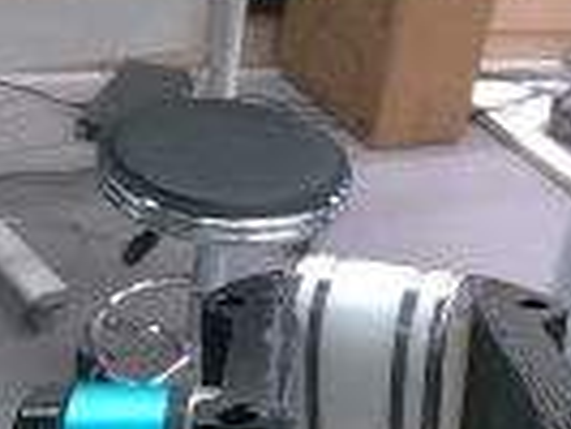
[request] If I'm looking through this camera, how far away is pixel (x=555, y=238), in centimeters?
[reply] About 209.0 cm from the camera.
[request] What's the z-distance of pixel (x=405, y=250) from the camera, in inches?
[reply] 76.8 in, roughly.
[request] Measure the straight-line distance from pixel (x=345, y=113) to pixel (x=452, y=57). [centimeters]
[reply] 31.0 cm or so.
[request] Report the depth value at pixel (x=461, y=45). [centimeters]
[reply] Looks like 231.4 cm.
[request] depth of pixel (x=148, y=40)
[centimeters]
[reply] I'd estimate 187.4 cm.
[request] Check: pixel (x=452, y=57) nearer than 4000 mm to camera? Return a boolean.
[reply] True
